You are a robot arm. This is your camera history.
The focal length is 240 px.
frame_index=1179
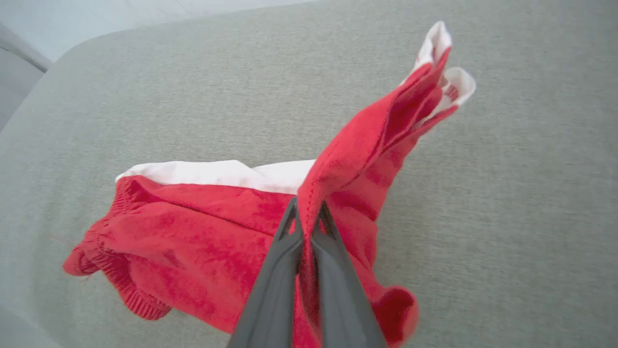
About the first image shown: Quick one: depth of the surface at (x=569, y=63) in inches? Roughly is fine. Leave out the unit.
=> 7
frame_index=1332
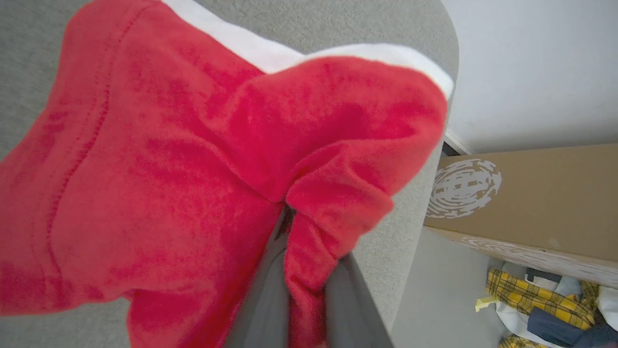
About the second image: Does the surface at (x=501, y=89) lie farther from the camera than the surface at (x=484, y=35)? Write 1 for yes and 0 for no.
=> 1
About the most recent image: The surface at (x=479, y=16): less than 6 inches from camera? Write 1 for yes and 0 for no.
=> 0
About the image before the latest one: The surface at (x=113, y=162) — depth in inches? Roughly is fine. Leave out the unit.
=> 11
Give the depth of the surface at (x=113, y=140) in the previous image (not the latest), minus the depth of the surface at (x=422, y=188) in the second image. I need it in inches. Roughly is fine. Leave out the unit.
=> 3
